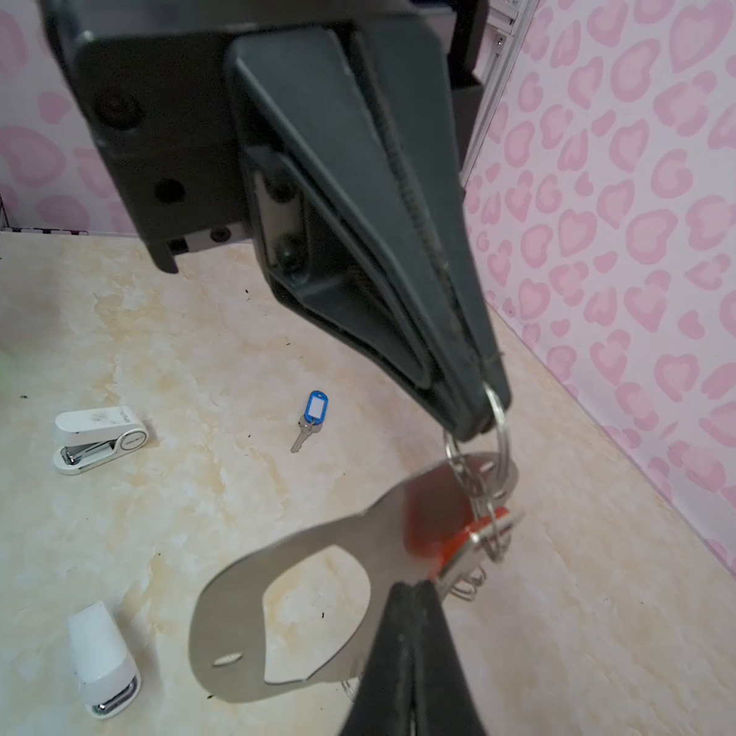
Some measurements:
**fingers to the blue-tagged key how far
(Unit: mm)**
Approx. 382 millimeters

